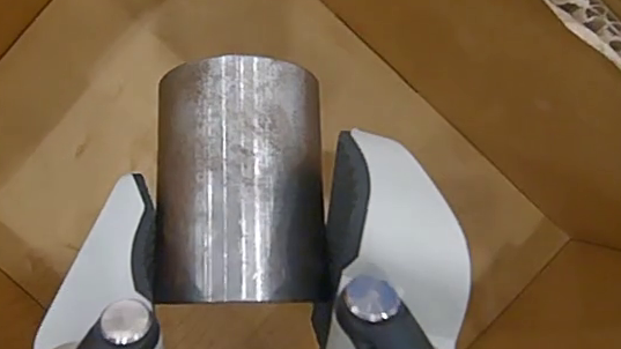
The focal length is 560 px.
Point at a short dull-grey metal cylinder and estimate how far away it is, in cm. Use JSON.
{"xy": [237, 121], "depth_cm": 11.2}
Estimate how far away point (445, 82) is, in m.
0.251
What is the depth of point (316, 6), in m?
0.294
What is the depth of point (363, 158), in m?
0.111
